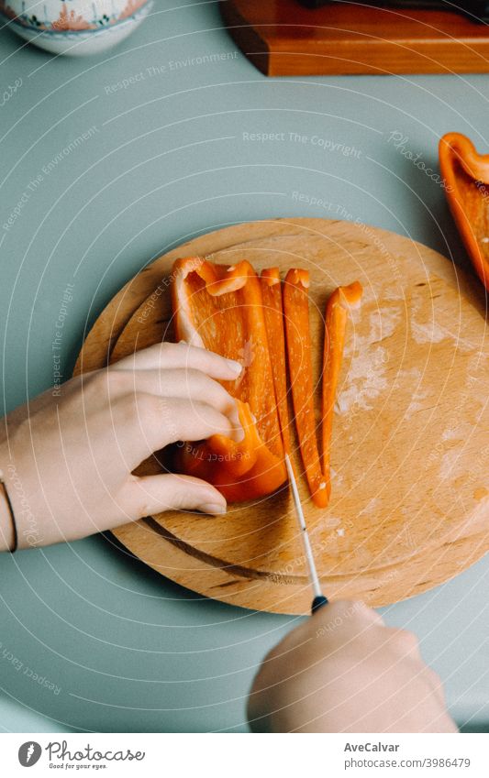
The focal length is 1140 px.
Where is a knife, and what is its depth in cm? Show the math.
Position in the image: (305, 540)
Endpoints: (287, 454), (318, 608)
Apparent span = √((318 − 287)² + (608 − 454)²) = 157 px
True span ≈ 7.4 cm
Depth = focal length × true span / apparent span = 1140 × 7.4 / 157 = 53.7 cm
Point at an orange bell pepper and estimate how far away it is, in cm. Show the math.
Position in the image: (246, 342)
Endpoints: (211, 263), (251, 498)
Apparent span = √((251 − 211)² + (498 − 263)²) = 238 px
True span ≈ 12.6 cm
Depth = focal length × true span / apparent span = 1140 × 12.6 / 238 = 60.4 cm
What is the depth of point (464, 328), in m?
0.636
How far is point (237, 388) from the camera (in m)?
0.599
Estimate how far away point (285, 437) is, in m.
0.594
